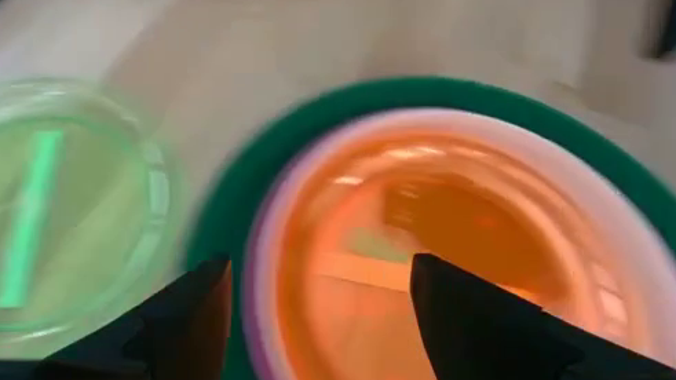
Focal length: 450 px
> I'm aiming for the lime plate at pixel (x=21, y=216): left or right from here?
Pretty sure it's left.
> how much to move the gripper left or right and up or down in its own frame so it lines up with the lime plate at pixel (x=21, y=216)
The alignment correction needed for the lime plate at pixel (x=21, y=216) in gripper coordinates is 5.7 inches left and 1.4 inches down.
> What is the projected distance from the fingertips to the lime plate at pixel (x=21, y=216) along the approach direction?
The lime plate at pixel (x=21, y=216) is 4.5 inches ahead.
